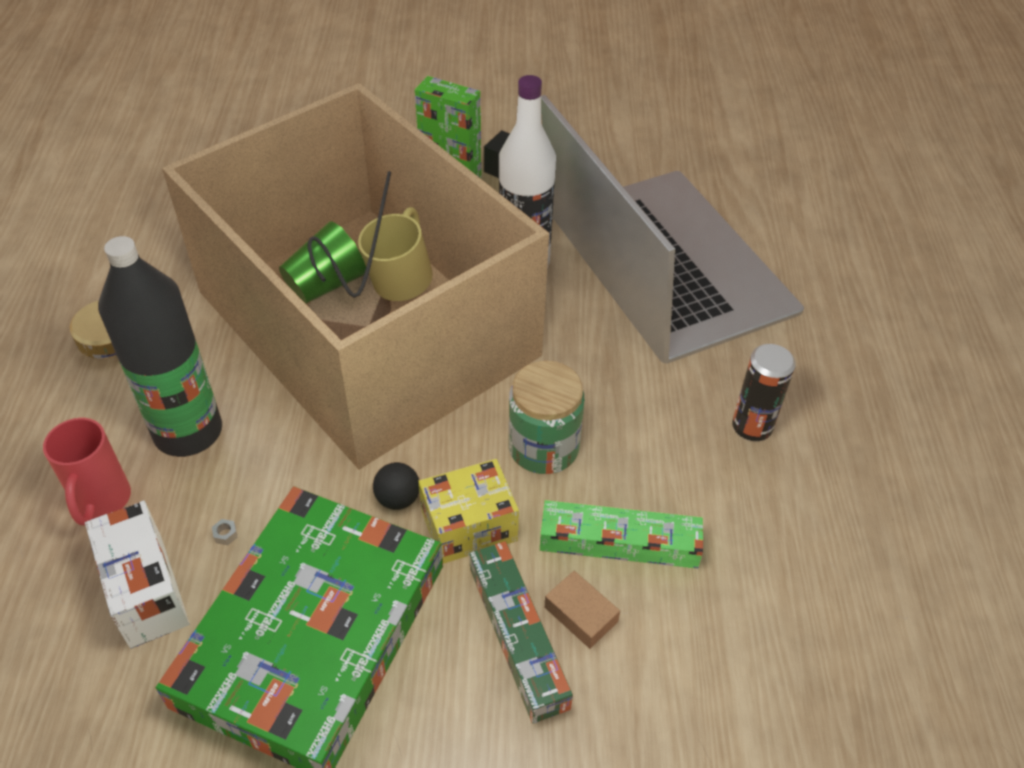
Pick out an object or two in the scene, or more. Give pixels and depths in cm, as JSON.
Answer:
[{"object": "nut", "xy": [221, 527], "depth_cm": 120.1}]

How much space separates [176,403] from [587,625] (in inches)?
21.23

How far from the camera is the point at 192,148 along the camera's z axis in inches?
65.88

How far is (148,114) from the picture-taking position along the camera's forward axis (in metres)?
1.731

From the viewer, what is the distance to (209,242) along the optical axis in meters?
1.288

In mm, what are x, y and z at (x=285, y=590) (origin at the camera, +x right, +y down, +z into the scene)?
(-243, 221, 1096)

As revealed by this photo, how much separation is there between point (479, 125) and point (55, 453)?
770mm

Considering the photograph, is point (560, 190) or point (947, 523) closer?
point (947, 523)

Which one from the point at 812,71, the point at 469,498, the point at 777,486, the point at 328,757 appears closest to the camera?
the point at 328,757

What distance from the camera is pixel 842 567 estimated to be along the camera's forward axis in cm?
118.6

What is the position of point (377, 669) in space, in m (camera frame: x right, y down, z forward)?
(-0.139, 0.295, 1.059)

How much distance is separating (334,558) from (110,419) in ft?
1.306

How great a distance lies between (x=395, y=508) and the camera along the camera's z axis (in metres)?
1.203

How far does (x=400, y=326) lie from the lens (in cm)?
114.3

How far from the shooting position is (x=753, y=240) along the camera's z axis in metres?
1.549

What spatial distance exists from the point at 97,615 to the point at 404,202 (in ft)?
2.254

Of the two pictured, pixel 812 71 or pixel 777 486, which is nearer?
pixel 777 486

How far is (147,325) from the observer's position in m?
1.099
